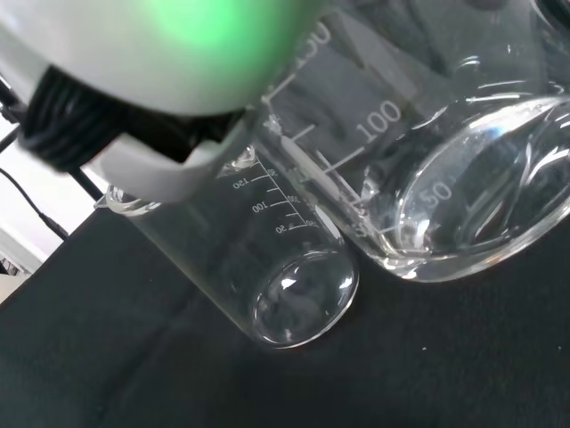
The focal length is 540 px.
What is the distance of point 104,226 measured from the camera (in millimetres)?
466

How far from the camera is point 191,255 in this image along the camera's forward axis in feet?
0.775

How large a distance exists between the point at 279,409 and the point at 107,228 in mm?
290

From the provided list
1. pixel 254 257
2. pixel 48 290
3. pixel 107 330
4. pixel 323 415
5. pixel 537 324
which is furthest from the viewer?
pixel 48 290

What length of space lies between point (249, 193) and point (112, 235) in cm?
22.6

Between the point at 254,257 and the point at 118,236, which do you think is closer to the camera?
the point at 254,257

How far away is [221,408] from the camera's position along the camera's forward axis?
0.770 feet

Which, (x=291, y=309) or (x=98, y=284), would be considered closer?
(x=291, y=309)

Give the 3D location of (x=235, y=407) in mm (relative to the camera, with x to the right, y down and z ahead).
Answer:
(-22, 81, 230)

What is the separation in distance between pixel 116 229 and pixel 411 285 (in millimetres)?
292

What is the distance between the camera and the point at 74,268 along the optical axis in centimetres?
43.5

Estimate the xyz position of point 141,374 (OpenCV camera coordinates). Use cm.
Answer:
(-7.6, 8.3, 28.5)

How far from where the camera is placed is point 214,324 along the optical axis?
281 millimetres

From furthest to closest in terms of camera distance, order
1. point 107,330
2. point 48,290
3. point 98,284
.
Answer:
point 48,290 → point 98,284 → point 107,330

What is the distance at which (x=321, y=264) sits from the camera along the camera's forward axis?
263 mm

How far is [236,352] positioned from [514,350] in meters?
0.125

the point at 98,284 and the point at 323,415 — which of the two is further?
the point at 98,284

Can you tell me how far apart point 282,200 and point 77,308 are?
0.204 meters

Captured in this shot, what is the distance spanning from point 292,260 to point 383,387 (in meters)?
0.091

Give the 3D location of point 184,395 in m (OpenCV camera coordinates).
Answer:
(-0.048, 0.084, 0.254)

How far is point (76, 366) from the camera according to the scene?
0.325 metres

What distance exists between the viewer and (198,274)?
24.0cm

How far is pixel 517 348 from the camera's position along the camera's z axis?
0.180 meters
